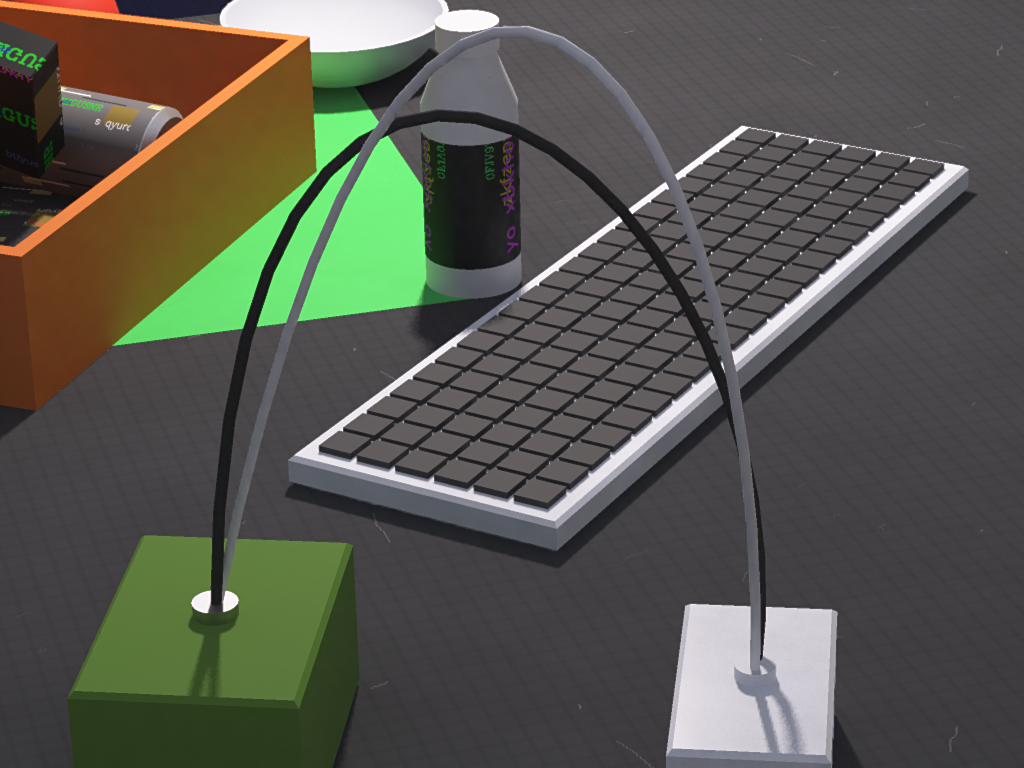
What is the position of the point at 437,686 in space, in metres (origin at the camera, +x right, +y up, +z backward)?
(-0.028, -0.114, -1.174)

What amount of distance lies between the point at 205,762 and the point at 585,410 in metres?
0.333

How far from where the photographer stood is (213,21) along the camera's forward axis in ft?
6.106

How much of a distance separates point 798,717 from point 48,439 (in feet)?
1.428

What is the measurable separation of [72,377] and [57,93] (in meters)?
0.156

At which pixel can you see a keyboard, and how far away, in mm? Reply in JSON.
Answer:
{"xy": [624, 343], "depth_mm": 1407}

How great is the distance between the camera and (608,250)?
1.498m

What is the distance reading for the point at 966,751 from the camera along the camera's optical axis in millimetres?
1126

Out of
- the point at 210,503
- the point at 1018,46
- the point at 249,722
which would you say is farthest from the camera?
the point at 1018,46

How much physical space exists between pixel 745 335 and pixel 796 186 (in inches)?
6.99

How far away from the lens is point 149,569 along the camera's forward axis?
3.719 feet

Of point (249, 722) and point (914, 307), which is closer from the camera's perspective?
point (249, 722)

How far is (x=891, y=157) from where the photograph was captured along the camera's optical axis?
5.245 ft

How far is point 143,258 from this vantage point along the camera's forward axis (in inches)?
57.81

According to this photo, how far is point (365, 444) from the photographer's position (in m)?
1.321

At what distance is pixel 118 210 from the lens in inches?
56.60

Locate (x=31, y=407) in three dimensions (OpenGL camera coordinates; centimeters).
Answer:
(-21.5, -1.0, -139.2)

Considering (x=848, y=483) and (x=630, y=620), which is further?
(x=848, y=483)
